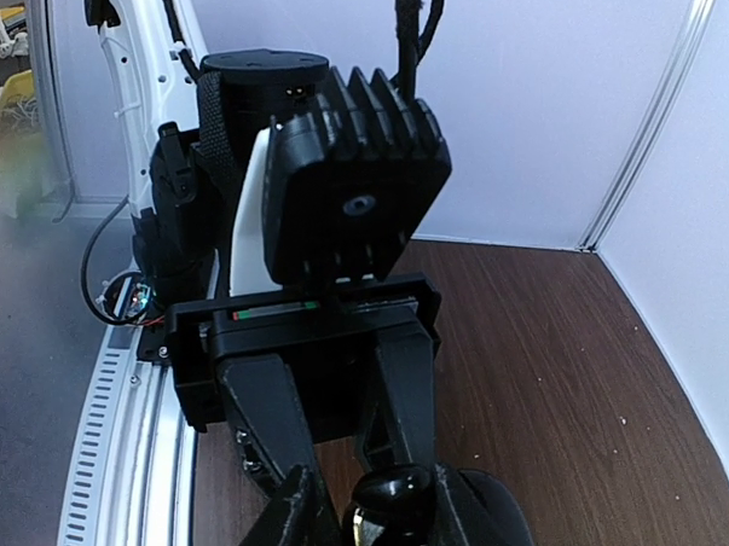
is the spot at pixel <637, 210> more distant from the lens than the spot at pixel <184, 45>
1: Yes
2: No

1: Yes

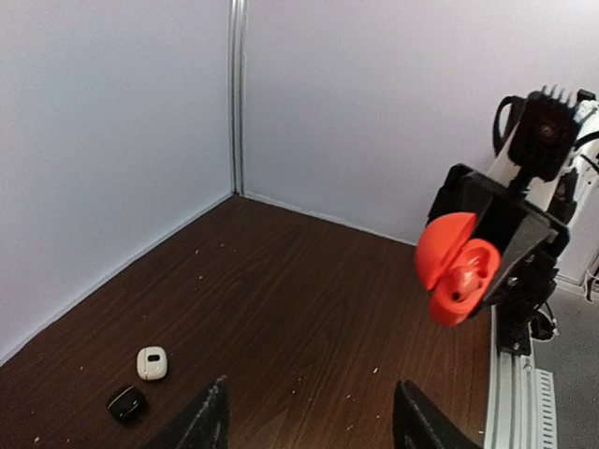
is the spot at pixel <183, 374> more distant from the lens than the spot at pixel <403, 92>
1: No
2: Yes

1: No

